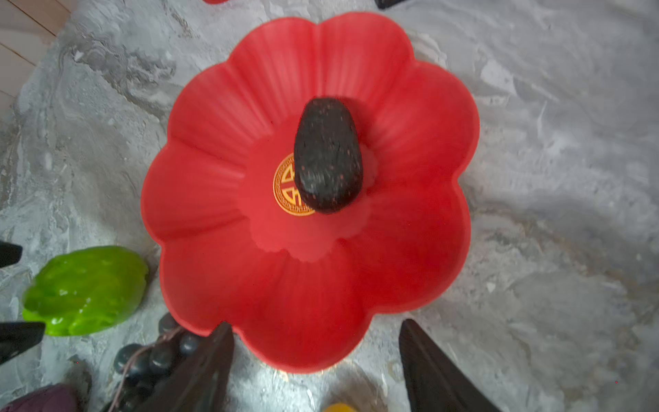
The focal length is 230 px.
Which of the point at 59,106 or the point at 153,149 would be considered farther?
the point at 59,106

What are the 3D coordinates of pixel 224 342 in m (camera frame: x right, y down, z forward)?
(-0.033, 0.049, 0.085)

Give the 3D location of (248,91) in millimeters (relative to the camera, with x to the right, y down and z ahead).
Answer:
(-63, -99, 221)

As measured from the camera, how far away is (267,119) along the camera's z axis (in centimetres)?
23.3

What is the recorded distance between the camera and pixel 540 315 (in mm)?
152

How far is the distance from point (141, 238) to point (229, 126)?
15.2 centimetres

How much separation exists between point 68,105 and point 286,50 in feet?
1.228

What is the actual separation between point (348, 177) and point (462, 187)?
3.88 inches

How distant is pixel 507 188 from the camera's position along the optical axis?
17.4cm

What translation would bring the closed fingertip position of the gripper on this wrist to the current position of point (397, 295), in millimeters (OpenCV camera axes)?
(50, 1, 40)

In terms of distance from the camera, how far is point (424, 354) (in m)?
0.075

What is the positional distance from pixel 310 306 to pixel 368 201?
9.0cm

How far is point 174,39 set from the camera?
0.320 m

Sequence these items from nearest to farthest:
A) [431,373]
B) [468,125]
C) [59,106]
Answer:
[431,373]
[468,125]
[59,106]

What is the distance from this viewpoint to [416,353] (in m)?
0.080

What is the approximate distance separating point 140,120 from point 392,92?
0.309 metres

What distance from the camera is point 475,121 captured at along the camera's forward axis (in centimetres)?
14.1

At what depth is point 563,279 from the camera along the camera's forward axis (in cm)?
15.3

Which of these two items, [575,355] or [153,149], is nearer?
[575,355]

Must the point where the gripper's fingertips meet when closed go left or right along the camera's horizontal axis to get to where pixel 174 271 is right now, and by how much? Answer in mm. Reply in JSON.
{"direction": "left", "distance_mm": 103}

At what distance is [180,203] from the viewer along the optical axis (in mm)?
202

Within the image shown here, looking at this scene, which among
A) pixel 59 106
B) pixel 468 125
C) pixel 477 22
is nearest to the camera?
pixel 468 125

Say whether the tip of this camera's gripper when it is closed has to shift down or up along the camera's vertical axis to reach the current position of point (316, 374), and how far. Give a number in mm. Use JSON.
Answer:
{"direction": "down", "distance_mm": 72}

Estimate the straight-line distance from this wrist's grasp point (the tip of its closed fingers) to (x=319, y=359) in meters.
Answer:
0.051

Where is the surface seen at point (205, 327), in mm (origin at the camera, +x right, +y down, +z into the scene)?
(-72, 78, 152)

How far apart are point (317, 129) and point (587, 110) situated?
0.671ft
